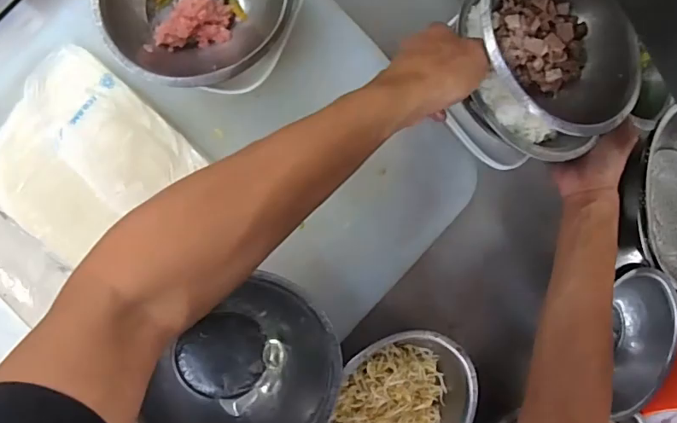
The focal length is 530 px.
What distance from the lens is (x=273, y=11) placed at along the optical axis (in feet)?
1.284

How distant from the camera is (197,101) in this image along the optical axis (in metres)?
0.428

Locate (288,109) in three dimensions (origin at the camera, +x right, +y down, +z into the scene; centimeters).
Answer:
(-4.4, -9.3, 46.9)

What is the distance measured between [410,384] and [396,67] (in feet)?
0.967

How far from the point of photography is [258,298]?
43.7 centimetres

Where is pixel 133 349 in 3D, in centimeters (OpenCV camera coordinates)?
(-10.0, 7.0, 24.1)

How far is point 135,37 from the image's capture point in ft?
1.264

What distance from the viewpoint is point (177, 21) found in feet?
1.276

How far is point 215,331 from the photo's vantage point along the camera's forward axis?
442 mm

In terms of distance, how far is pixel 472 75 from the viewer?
0.364 metres

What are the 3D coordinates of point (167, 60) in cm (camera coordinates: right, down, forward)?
(-14.1, -12.8, 41.0)

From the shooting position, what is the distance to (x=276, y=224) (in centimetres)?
31.2

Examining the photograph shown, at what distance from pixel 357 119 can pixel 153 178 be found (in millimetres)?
182

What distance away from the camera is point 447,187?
0.498 meters

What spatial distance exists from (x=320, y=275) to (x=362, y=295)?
0.157 feet

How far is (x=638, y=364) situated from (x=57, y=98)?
2.270 feet
